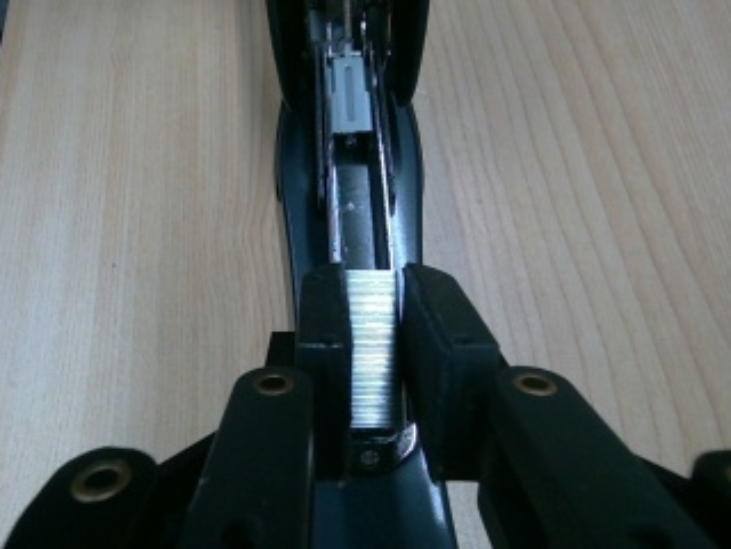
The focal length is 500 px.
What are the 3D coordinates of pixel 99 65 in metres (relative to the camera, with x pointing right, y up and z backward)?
(-0.116, 0.091, -0.207)

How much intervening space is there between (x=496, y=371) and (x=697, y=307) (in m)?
0.14

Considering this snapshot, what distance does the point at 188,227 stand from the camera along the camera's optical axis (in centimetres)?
18.0

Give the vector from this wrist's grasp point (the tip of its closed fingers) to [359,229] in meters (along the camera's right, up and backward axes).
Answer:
(-0.003, 0.019, -0.027)

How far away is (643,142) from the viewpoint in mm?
200

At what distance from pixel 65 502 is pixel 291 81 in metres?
0.14

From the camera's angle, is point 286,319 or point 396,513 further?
point 286,319

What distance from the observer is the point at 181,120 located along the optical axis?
0.648 feet

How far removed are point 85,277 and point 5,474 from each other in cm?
6.7

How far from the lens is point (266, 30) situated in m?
0.22

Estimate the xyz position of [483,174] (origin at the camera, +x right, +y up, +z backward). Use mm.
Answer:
(44, 38, -192)

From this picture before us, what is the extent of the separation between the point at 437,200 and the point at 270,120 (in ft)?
0.24

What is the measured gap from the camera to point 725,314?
0.17m

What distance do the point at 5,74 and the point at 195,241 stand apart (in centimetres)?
12.2

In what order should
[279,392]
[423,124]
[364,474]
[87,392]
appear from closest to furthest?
[279,392]
[364,474]
[87,392]
[423,124]

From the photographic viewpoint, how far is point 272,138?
0.20 meters

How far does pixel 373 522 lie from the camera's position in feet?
0.44

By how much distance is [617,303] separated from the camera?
175mm

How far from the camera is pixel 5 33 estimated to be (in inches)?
8.32

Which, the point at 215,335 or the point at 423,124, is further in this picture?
the point at 423,124

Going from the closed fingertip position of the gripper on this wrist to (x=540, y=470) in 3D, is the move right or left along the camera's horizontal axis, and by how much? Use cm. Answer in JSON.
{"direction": "right", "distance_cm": 1.9}

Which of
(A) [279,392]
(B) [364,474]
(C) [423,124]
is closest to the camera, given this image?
(A) [279,392]

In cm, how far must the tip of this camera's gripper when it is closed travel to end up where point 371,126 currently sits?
6.2

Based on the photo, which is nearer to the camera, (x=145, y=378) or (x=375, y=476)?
(x=375, y=476)

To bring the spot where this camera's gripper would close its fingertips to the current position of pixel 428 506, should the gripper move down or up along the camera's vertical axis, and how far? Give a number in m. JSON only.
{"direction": "down", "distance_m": 0.056}

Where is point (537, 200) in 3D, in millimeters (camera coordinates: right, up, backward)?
(64, 28, -189)

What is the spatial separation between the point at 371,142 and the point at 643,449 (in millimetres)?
125
